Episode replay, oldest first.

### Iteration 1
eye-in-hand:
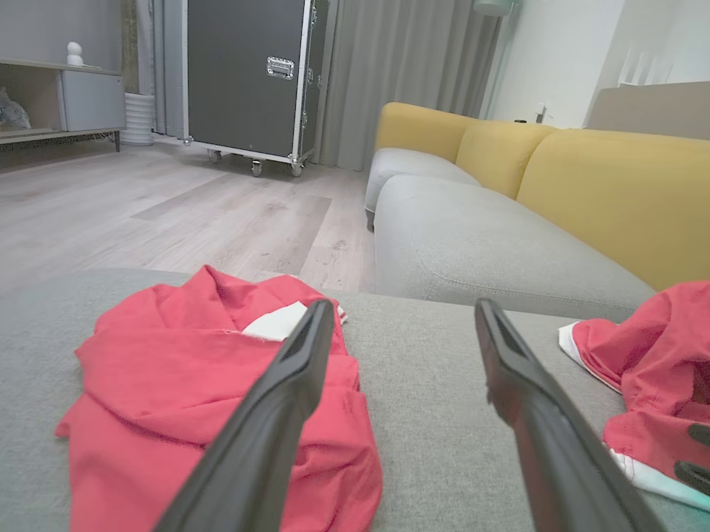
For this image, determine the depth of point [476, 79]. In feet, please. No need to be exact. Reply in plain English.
It's about 11 ft away.
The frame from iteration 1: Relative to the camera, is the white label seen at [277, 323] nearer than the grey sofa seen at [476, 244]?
Yep.
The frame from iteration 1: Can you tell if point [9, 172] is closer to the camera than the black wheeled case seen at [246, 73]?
Yep.

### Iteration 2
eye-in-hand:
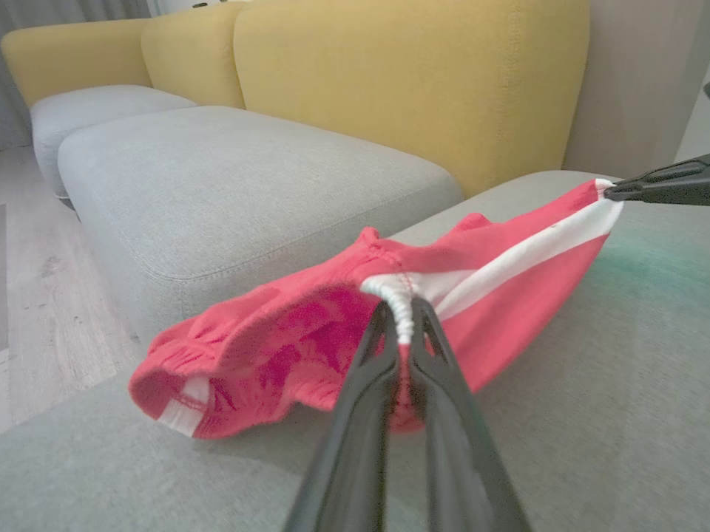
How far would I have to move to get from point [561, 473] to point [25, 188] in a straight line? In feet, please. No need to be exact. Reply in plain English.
Best guess: 8 ft.
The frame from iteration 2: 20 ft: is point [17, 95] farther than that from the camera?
Nope.
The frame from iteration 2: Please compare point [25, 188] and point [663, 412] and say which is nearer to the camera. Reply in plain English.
Point [663, 412] is in front.
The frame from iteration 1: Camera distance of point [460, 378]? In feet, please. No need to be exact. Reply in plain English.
Maybe 1 ft.
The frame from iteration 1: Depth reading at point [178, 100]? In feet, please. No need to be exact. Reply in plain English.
I'd estimate 11 ft.
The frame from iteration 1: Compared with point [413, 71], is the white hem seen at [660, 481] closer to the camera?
Yep.
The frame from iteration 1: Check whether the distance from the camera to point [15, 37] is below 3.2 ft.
Nope.
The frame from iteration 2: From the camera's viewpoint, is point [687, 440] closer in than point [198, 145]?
Yep.
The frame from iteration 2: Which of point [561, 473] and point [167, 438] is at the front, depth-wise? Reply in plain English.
Point [561, 473] is the nearer one.
